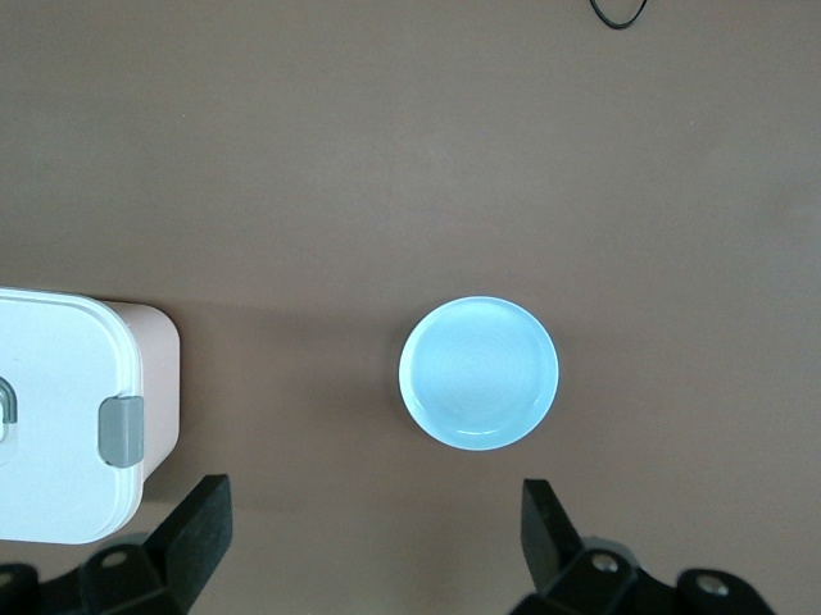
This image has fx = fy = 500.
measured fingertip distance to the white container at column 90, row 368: 39.5 cm
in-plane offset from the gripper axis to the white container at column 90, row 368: 27.7 cm to the left, then 2.6 cm down
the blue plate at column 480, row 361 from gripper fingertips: 43.2 cm
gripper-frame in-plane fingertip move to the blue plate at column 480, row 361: 9.3 cm to the right, then 5.1 cm down
